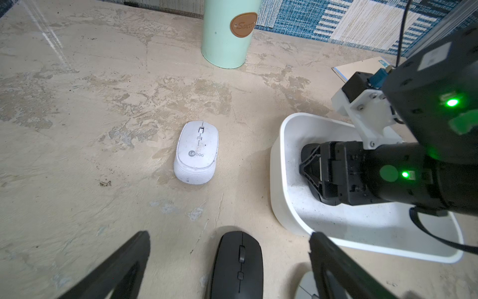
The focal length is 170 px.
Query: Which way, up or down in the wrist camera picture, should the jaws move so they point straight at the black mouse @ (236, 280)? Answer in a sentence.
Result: In the camera picture, the vertical way to aim at the black mouse @ (236, 280) is down.
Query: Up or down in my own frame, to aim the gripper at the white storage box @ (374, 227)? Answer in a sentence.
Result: For pointing at the white storage box @ (374, 227), the required vertical shift in the gripper frame is down.
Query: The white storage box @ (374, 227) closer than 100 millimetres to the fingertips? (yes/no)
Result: No.
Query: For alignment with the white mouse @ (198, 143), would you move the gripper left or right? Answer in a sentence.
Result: Aligning the TCP with the white mouse @ (198, 143) requires a shift to the left.
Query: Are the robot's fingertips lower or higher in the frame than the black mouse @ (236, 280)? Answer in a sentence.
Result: In the frame, the robot's fingertips appear higher than the black mouse @ (236, 280).
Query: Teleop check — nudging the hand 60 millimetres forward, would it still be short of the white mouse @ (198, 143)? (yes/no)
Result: Yes.
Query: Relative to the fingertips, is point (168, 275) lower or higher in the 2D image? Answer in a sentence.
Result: Point (168, 275) is lower in the 2D image.
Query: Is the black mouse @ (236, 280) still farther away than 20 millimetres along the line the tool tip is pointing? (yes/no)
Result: Yes.
